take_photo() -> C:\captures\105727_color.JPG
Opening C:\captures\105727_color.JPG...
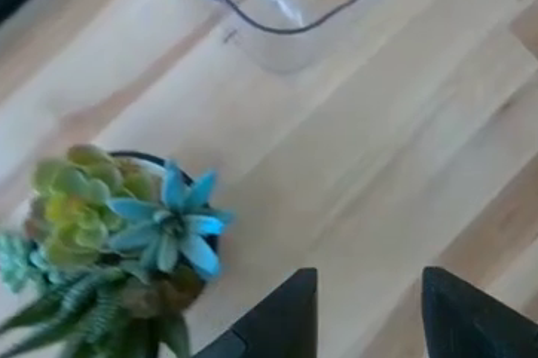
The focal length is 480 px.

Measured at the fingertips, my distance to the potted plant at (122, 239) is 154mm.
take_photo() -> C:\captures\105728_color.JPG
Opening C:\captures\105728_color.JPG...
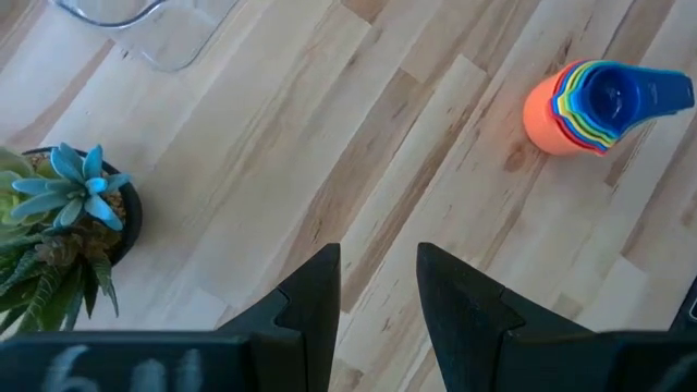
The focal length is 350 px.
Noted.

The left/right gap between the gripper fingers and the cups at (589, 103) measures 192mm right.
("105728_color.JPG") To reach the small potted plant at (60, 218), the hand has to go left.
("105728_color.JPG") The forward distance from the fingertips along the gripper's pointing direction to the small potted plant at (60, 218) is 98mm.
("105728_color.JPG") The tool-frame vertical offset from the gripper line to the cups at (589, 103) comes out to 30mm up.
